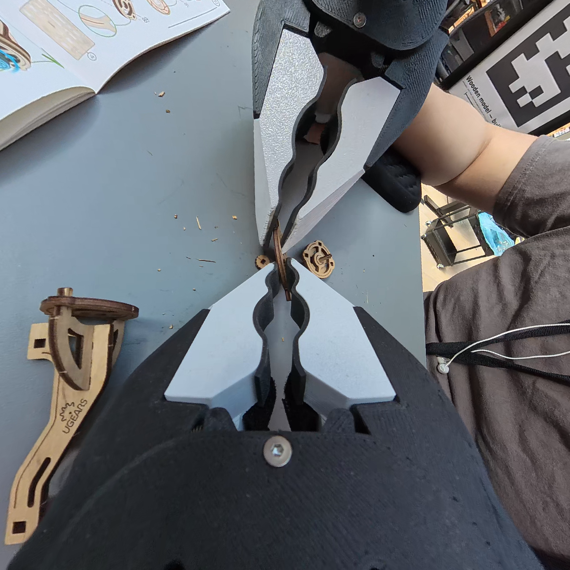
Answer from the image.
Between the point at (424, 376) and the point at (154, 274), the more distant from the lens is the point at (154, 274).
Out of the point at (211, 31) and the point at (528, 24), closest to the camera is the point at (211, 31).
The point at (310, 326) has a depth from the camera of 87 mm.
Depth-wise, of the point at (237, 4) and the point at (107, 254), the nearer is the point at (107, 254).
